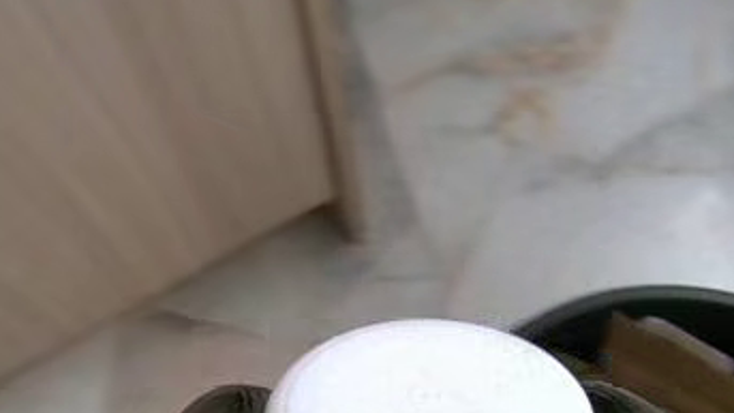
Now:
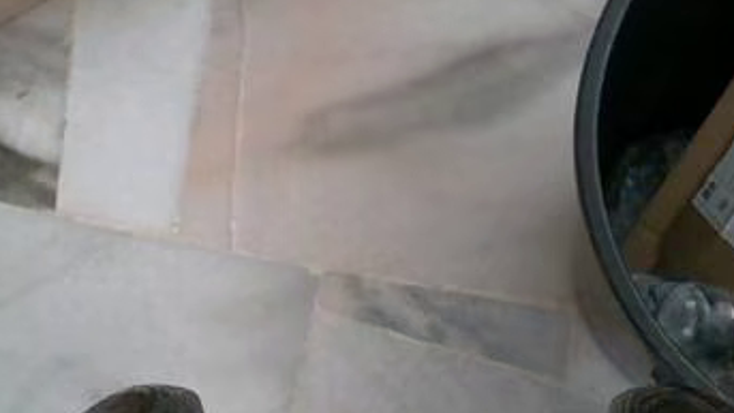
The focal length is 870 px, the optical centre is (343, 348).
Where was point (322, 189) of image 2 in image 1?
out of view
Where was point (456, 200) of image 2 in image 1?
out of view
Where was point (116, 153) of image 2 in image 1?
out of view
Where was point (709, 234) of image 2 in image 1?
out of view
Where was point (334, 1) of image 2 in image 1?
hidden
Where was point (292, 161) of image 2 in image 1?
out of view
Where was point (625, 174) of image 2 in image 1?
out of view
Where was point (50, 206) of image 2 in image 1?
out of view
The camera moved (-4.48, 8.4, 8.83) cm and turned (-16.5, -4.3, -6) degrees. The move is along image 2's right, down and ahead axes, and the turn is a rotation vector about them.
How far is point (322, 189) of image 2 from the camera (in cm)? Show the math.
In image 1: out of view, so can't triangulate
Depth by eye ≈ 70.5 cm
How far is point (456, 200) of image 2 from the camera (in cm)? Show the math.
In image 1: out of view, so can't triangulate
Depth by eye ≈ 68.8 cm
